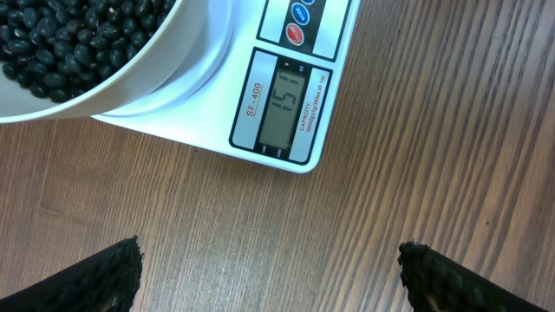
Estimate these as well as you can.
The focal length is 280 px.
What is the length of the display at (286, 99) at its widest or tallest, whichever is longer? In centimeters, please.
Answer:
roughly 5.1 cm
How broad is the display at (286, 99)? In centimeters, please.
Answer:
roughly 2.0 cm
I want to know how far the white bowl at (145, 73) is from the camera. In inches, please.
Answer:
roughly 4.5 in
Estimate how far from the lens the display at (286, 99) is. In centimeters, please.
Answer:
roughly 18.8 cm
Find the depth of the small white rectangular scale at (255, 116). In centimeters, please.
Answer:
roughly 18.7 cm
